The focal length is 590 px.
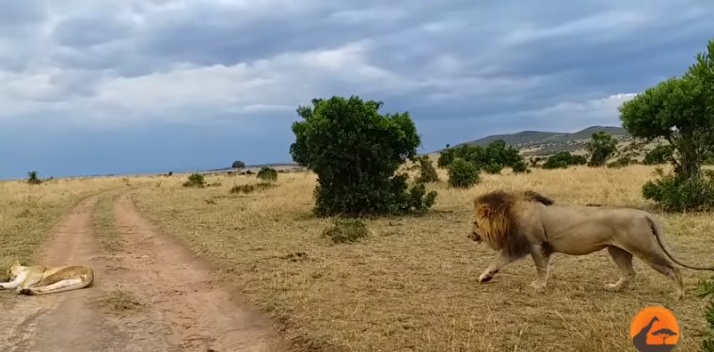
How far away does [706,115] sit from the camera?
14.2 m

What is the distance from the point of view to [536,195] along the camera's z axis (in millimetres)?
7648

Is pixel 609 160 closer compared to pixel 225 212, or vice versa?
pixel 225 212

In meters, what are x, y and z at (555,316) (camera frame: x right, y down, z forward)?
(2.08, 1.47, 6.14)

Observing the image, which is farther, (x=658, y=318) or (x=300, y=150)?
(x=300, y=150)

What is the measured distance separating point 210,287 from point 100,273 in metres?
2.30

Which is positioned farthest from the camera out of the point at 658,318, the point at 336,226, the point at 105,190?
the point at 105,190

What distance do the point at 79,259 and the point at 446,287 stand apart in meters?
7.22

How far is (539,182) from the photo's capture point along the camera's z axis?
24047 mm

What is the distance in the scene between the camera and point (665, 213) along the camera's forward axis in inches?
565

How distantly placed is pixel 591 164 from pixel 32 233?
1419 inches

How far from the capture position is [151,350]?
6.09 m

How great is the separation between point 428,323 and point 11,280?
6.48m

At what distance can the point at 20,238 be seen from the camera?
13.5 meters

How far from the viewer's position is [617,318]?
19.2 feet

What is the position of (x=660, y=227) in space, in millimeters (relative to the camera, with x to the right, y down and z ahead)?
(3444, 581, 6648)

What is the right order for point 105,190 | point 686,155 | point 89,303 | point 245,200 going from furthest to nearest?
point 105,190 > point 245,200 > point 686,155 > point 89,303

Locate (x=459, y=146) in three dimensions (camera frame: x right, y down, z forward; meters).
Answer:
(7.77, -2.25, 44.47)

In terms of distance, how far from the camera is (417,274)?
336 inches

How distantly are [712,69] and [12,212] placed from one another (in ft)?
67.4

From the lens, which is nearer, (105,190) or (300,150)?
(300,150)

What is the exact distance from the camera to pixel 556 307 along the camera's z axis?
21.3 ft

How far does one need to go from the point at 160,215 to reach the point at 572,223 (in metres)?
14.7
